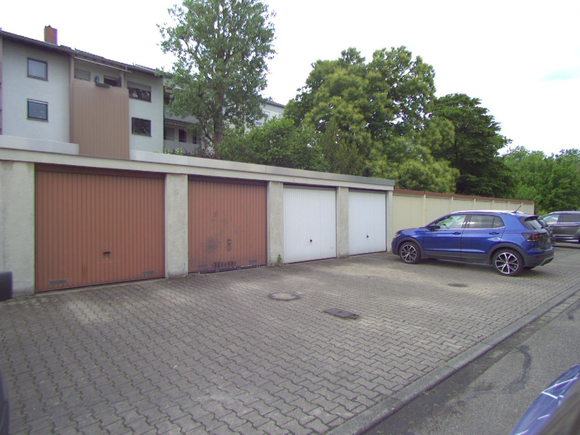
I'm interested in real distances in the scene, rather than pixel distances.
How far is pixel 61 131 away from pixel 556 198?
61.0m

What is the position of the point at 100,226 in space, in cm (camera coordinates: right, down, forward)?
(-377, 17, 691)

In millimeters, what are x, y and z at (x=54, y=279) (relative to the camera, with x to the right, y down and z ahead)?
(-4345, 1103, 6351)

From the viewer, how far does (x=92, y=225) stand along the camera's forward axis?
22.3 feet

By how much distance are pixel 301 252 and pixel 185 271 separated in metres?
3.88

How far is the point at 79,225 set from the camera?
6638 mm

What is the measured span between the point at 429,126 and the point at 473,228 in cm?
1787

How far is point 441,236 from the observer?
10.5m

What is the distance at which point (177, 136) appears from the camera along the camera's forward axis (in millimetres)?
32289

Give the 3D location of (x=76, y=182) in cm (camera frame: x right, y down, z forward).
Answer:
(-408, -64, 661)

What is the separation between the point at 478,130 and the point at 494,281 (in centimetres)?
2695

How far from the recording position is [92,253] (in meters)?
6.80

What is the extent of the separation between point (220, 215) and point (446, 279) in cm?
553

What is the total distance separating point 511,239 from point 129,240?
9.01 metres

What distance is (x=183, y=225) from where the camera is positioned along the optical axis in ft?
26.4

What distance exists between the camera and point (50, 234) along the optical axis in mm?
6318

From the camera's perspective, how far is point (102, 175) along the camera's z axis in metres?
6.97

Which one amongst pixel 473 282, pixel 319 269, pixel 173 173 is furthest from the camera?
pixel 319 269

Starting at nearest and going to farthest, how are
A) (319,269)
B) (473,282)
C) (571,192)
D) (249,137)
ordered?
(473,282)
(319,269)
(249,137)
(571,192)

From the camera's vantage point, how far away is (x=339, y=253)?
11977 mm

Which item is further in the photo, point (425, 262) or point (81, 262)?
point (425, 262)

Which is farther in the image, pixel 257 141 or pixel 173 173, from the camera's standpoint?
pixel 257 141

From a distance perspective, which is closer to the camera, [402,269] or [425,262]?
[402,269]
